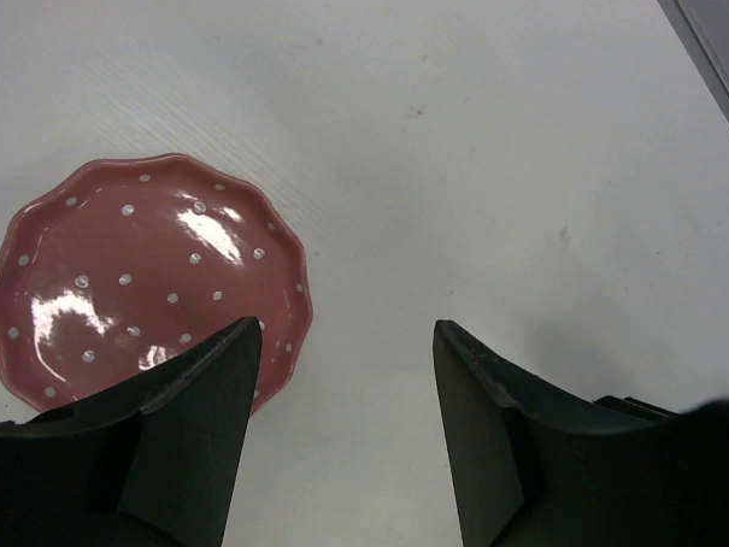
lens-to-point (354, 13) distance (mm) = 359
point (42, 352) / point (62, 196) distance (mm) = 97
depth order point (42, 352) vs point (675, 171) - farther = point (675, 171)
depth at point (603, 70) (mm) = 461
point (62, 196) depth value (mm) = 280
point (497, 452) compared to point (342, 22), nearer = point (497, 452)
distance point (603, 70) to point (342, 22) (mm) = 274
